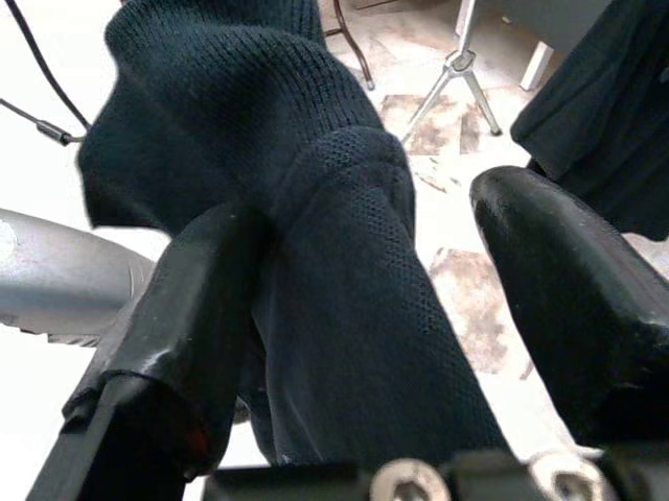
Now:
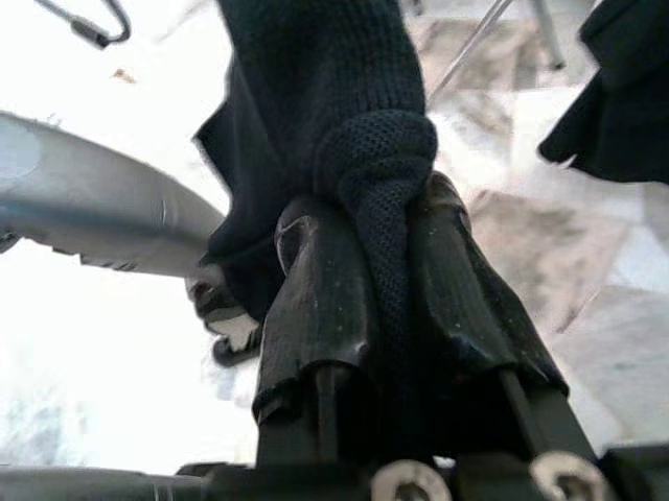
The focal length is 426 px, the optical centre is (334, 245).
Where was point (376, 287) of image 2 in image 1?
moved
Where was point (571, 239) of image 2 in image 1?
hidden
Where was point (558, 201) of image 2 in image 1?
hidden
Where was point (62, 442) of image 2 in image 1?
out of view
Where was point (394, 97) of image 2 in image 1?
moved
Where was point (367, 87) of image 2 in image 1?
moved
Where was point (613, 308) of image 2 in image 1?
hidden
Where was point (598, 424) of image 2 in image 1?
hidden
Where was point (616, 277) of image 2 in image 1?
hidden
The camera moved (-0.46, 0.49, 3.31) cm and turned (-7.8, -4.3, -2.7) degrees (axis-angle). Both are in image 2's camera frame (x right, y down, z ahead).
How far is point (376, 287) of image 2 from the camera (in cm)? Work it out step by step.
Match in image 1: it moved, so can't triangulate
Depth by eye ≈ 6.2 cm
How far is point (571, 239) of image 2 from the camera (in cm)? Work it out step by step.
Match in image 1: hidden, so can't triangulate
Depth by eye ≈ 92.2 cm
